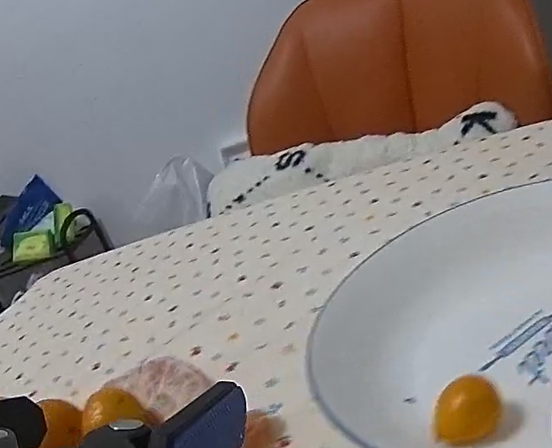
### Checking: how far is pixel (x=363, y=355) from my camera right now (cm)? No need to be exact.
28 cm

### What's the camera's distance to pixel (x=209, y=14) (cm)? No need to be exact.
177 cm

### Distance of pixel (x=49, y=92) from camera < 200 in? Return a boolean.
true

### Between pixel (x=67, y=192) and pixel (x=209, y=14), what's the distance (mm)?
789 mm

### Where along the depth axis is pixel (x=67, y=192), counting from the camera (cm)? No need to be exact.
209 cm

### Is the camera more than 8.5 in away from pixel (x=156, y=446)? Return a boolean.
false

